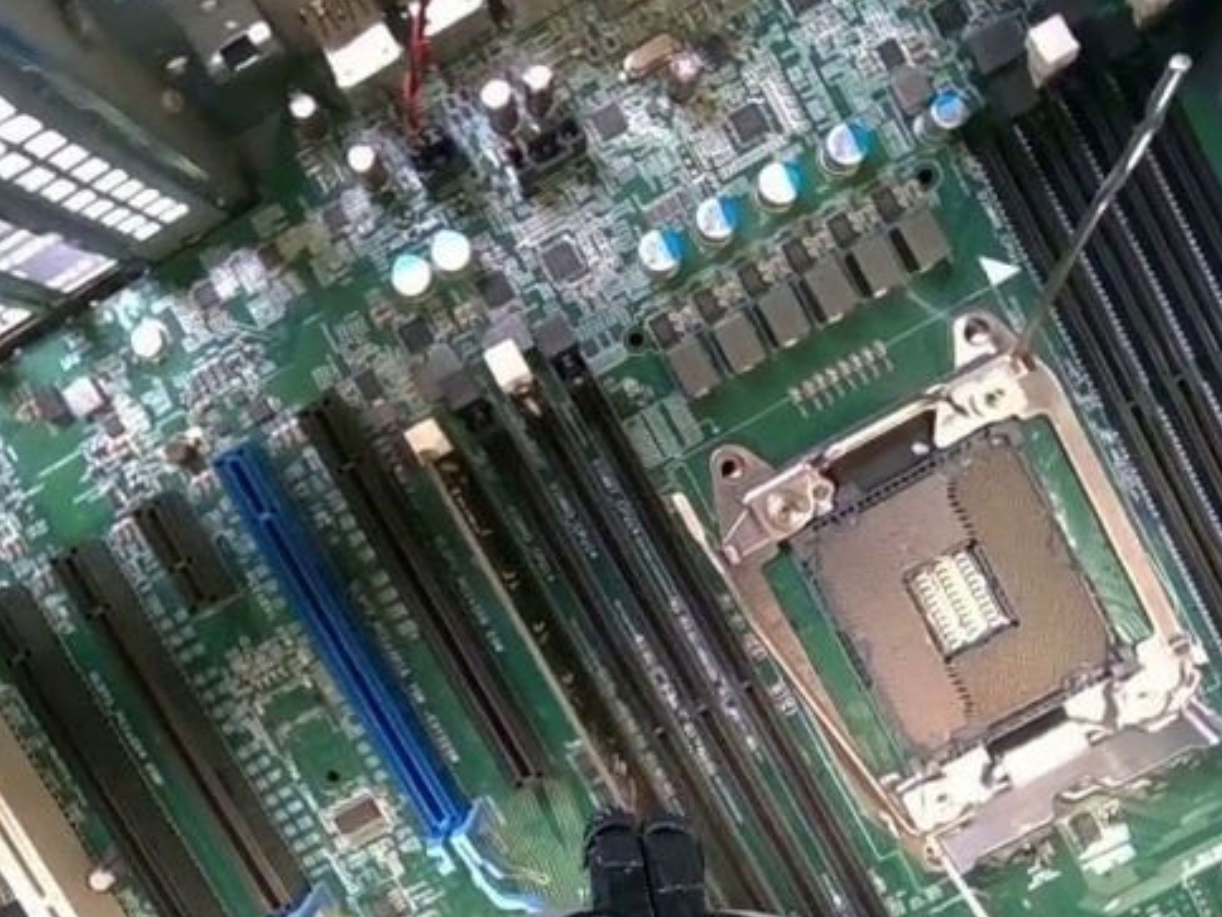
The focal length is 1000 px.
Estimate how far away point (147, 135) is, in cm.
16.2
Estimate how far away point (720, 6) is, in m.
0.20
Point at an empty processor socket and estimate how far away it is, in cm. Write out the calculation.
Pixel: (960, 589)
Edges: (898, 483), (1026, 718)
Size in pixels = sqrt((1026 - 898)**2 + (718 - 483)**2) = 268 px
Actual size ~ 5.7 cm
Depth = focal length * actual size / size in pixels = 1000 * 5.7 / 268 = 21.3 cm
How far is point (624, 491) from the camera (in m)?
0.20
